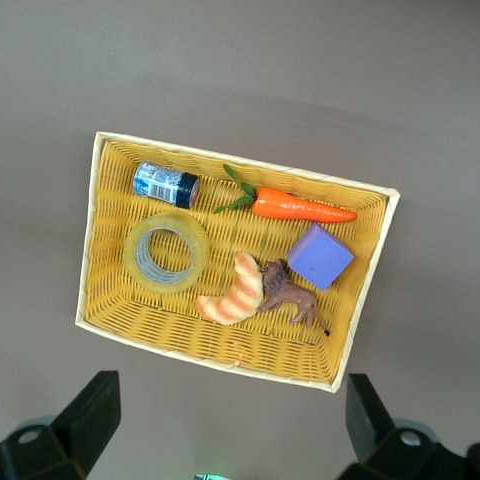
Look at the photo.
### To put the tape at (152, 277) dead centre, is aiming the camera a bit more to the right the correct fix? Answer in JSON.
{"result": "no"}

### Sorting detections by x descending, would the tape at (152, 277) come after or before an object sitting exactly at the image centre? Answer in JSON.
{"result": "after"}

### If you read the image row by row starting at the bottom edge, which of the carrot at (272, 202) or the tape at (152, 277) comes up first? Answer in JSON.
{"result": "the tape"}

